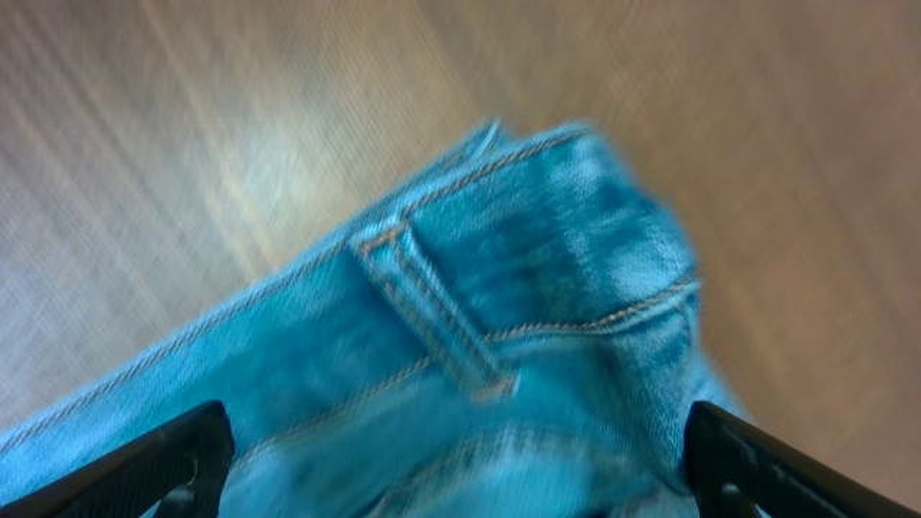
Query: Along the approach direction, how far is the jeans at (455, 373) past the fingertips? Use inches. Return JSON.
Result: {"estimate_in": 2.8}
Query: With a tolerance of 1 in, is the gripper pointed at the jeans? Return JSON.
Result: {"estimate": false}
